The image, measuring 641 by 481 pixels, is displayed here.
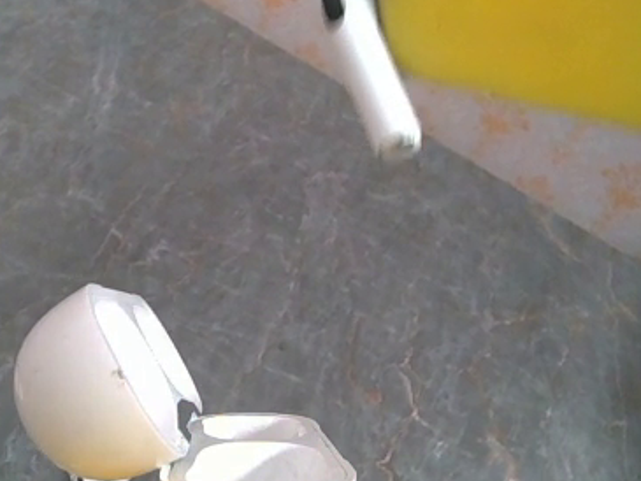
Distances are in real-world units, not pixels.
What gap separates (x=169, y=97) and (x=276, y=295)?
233 mm

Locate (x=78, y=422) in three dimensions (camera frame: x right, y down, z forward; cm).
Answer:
(-2.4, 1.8, 6.5)

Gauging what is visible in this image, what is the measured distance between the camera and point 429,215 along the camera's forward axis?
0.592 meters

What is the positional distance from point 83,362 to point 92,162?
45.0cm

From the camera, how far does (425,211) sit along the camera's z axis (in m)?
0.595

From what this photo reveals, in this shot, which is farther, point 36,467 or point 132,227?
point 132,227

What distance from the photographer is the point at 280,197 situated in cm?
53.3

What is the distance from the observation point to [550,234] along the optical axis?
25.19 inches

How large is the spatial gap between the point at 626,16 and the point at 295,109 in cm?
57.8

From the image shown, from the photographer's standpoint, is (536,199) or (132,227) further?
(536,199)

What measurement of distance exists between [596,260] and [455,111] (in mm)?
212

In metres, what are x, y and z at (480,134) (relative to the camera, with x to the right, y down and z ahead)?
(0.162, -0.108, 0.739)

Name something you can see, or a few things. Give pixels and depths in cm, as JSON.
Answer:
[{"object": "white earbud", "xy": [369, 41], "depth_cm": 8.9}]

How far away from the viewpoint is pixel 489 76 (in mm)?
91

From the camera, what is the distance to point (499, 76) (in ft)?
0.297

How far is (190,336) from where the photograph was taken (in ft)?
1.298

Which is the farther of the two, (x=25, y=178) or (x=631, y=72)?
(x=25, y=178)

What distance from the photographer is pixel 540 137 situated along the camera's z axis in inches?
28.04
